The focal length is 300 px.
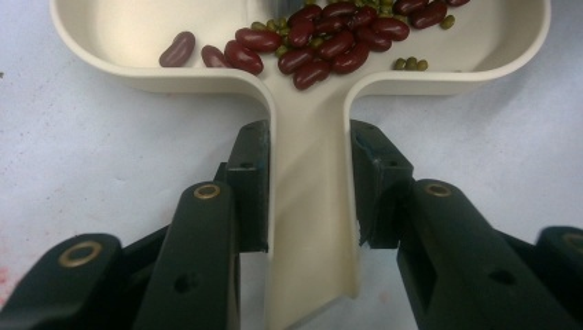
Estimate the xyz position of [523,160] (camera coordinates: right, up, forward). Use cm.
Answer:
(9.3, 0.2, 11.9)

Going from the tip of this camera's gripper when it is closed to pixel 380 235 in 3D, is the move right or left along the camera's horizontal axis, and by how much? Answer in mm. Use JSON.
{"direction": "right", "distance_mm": 19}

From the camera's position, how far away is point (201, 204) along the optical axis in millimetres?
68

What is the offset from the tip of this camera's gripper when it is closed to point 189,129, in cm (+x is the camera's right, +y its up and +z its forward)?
(-4.5, 0.9, 0.9)

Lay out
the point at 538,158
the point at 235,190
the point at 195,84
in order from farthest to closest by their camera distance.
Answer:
the point at 538,158 → the point at 195,84 → the point at 235,190

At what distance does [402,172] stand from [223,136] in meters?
0.07

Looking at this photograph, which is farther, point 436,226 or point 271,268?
point 271,268

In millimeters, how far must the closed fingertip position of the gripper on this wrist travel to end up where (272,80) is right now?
29

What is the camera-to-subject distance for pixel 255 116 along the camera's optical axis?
0.11m

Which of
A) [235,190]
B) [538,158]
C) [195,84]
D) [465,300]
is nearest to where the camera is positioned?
[465,300]

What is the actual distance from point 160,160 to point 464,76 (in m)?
0.11

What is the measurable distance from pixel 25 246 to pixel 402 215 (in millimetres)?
131

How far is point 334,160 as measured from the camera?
0.10 m

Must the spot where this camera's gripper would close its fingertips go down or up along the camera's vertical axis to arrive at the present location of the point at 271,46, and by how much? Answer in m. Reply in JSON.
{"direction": "up", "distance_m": 0.039}

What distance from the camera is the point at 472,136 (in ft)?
0.39

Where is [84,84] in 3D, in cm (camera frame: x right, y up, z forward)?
(-8.3, 3.2, 11.8)

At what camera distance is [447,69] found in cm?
11.3

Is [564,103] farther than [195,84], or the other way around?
[564,103]

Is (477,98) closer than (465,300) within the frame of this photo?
No

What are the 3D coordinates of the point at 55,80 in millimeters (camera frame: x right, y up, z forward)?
(-94, 34, 118)

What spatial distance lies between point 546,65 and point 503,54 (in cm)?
3.7

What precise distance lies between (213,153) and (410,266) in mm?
79

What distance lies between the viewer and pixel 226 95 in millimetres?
114

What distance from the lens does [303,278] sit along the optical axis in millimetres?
96

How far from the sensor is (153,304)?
4.5 centimetres

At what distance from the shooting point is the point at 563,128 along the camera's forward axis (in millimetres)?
122

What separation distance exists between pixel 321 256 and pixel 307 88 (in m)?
0.06
